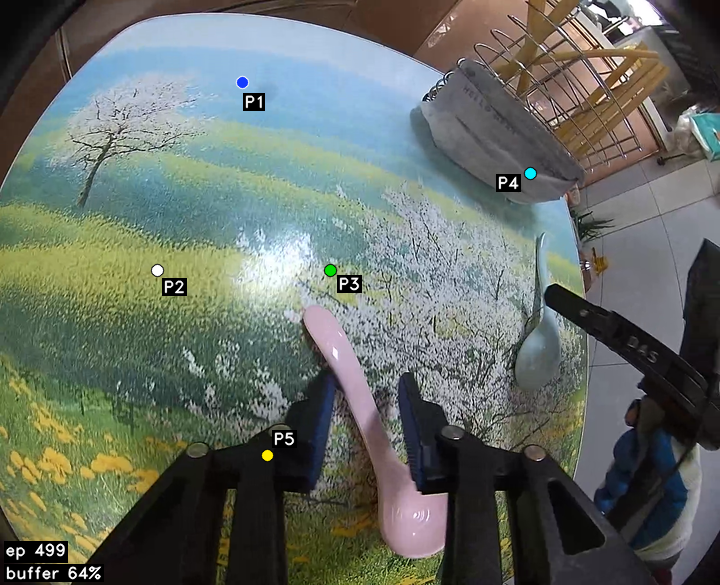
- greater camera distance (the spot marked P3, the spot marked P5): the spot marked P3
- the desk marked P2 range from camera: 10.0 cm
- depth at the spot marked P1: 12.8 cm
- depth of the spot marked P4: 15.9 cm
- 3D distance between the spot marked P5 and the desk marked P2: 9.4 cm
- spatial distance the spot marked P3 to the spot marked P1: 15.0 cm
